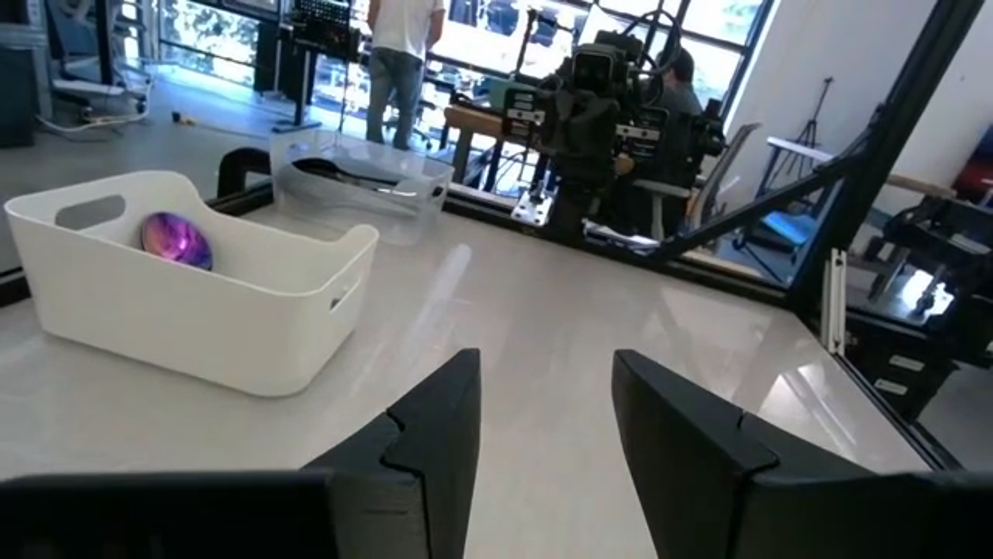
What's the remaining forward stroke to the white bin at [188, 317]?
A: 25.1 cm
B: 16.9 cm
C: 37.3 cm
B
How big is the sideways gap from the hand to the white bin, and which way?
A: right by 19.2 cm
B: left by 19.2 cm
B
